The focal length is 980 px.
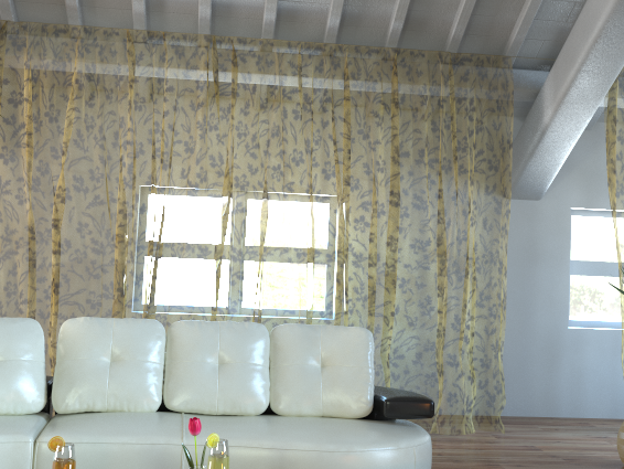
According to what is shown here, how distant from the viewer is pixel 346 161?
1679cm

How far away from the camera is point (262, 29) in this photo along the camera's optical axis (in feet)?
21.4

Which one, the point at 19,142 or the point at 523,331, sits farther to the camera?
the point at 19,142

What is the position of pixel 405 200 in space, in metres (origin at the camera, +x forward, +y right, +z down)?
(12.32, 1.18, -0.43)

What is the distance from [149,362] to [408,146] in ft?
27.6

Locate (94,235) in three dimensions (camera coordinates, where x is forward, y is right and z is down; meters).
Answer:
(12.34, -2.72, 0.01)

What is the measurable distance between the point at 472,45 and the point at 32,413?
13.0 feet

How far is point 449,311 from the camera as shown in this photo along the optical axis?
464 inches

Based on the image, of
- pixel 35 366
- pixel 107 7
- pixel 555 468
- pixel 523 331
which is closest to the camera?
pixel 35 366

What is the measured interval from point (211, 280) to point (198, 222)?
746mm

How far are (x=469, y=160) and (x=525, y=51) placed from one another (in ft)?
16.1

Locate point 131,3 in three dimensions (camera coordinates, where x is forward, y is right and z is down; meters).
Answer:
(6.37, -1.18, -1.51)

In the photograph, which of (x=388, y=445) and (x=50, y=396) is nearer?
(x=388, y=445)

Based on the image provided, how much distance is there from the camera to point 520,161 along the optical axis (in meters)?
7.11

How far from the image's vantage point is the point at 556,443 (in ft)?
20.9

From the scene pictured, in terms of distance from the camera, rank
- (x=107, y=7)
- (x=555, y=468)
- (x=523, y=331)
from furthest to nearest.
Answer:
1. (x=523, y=331)
2. (x=107, y=7)
3. (x=555, y=468)

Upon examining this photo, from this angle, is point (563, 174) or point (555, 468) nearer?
point (555, 468)

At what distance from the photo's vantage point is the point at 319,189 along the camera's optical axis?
12361mm

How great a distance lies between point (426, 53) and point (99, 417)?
9.03m

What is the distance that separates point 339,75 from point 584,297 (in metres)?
5.40

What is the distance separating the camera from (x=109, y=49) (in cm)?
1249

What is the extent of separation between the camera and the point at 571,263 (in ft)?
25.2

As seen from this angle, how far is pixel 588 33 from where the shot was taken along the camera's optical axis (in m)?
5.87
